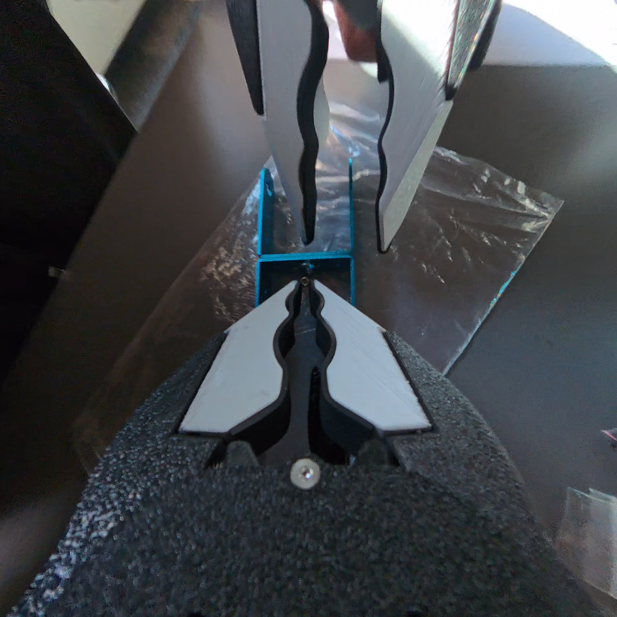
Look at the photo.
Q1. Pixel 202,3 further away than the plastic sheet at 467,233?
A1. Yep

